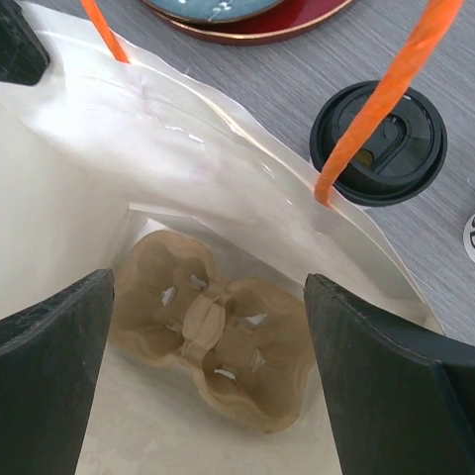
longest extent of the brown pulp cup carrier - 17.9 centimetres
direct distance the brown pulp cup carrier at (239, 332)–the red plate at (293, 17) - 30.5 centimetres
width of the brown pulp cup carrier - 8.8 centimetres
the red plate camera depth - 37.6 centimetres
the brown pulp cup carrier depth value - 33.7 centimetres
